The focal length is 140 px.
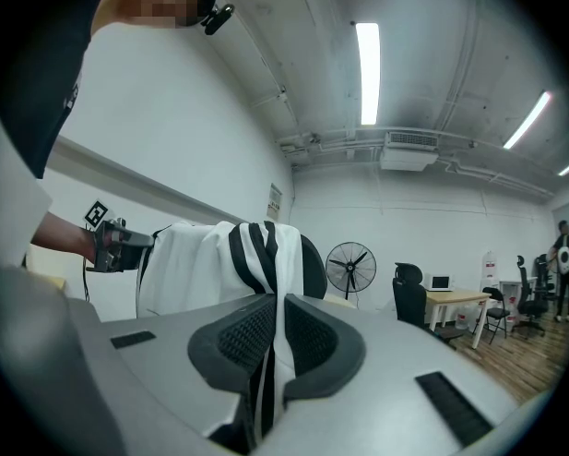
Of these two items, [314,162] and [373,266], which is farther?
[314,162]

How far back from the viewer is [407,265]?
0.912 m

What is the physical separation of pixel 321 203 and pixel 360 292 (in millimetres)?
1849

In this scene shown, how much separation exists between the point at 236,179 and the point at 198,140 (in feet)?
1.903

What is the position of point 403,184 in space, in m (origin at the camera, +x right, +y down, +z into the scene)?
(2.382, -0.869, 2.230)

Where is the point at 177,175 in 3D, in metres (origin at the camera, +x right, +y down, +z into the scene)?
(-0.812, -0.394, 0.869)

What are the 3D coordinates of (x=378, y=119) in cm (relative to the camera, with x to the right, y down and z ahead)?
(157.9, -180.9, 171.5)

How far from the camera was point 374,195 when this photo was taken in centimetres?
242.8

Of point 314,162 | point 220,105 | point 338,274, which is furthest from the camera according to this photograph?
point 314,162

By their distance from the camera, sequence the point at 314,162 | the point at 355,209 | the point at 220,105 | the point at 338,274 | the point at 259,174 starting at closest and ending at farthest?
the point at 220,105 < the point at 259,174 < the point at 338,274 < the point at 355,209 < the point at 314,162

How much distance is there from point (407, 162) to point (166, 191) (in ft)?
11.322

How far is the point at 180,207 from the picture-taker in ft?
3.431

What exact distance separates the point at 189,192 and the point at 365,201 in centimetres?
279.1

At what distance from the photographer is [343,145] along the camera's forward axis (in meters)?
2.301

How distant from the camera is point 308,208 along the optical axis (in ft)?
9.449

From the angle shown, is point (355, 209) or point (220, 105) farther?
point (355, 209)

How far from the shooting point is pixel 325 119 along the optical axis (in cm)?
195.1

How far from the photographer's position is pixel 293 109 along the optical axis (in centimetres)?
183.2

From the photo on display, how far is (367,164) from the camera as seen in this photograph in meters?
2.564

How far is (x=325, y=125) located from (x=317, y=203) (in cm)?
150.2

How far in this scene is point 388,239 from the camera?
218.8 cm

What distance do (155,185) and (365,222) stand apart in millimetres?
2965

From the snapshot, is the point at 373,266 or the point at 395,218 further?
the point at 395,218
